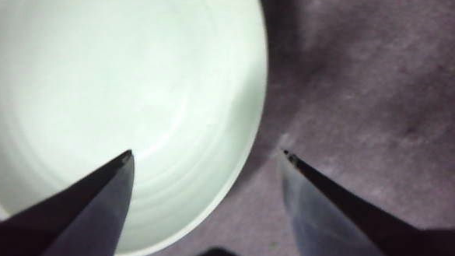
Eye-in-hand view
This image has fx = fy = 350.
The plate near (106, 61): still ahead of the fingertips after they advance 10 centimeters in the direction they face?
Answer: no
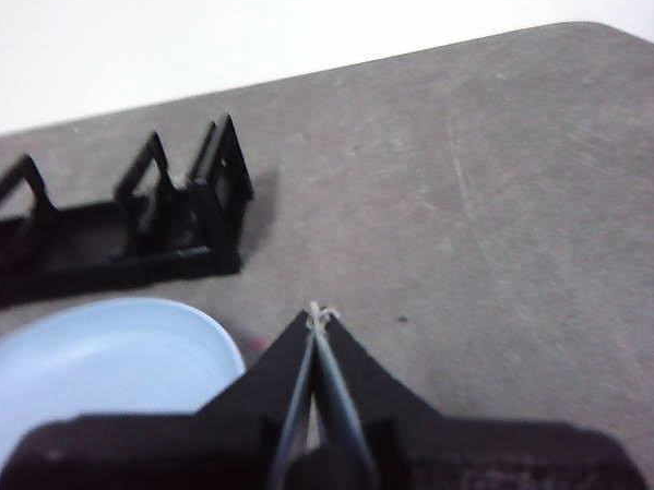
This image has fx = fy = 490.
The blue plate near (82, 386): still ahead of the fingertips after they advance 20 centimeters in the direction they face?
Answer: no
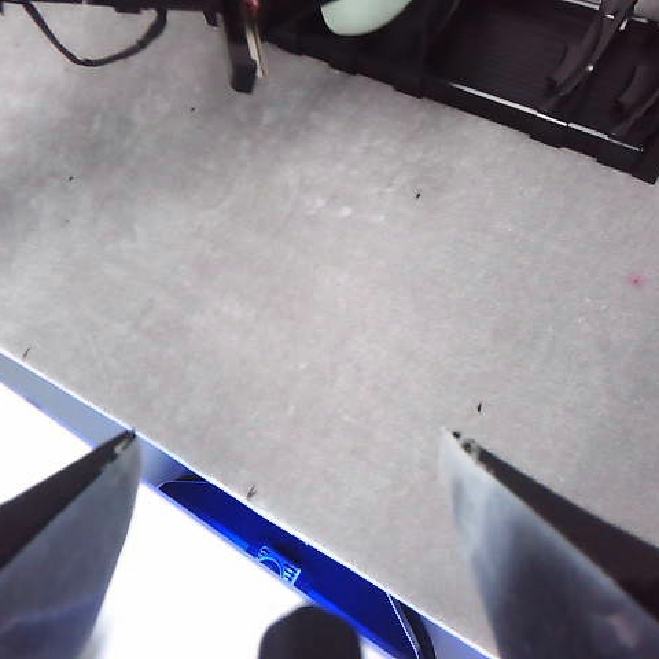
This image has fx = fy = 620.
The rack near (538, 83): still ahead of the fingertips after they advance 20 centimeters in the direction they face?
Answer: yes
